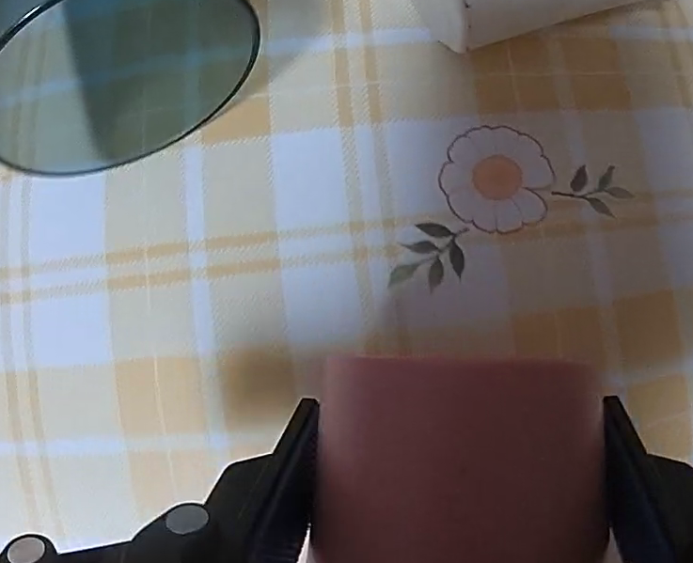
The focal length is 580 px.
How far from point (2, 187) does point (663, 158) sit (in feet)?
0.653

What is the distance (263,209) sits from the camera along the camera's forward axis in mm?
150

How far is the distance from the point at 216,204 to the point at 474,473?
0.324 feet

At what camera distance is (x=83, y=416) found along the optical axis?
0.476 feet

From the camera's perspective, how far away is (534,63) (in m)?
0.153

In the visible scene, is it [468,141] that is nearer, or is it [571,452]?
[571,452]

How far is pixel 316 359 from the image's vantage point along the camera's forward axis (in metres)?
0.145

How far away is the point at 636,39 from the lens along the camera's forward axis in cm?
15.3

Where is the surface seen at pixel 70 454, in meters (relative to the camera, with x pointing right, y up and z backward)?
(-0.079, -0.048, -0.144)

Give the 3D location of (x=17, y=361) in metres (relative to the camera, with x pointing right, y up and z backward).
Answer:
(-0.096, -0.023, -0.147)

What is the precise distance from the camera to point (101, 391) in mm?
146

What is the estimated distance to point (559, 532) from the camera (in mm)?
80

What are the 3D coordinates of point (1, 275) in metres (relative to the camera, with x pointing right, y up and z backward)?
(-0.104, 0.001, -0.150)

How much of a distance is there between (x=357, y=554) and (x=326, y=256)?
80 mm

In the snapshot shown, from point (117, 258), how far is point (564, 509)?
0.411ft

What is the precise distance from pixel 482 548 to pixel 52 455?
123mm

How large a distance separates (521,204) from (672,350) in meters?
0.060

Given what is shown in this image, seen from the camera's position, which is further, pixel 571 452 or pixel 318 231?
pixel 318 231

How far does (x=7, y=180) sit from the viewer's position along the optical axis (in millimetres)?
153

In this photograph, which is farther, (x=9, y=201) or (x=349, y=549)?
(x=9, y=201)

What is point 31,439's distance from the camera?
0.145m
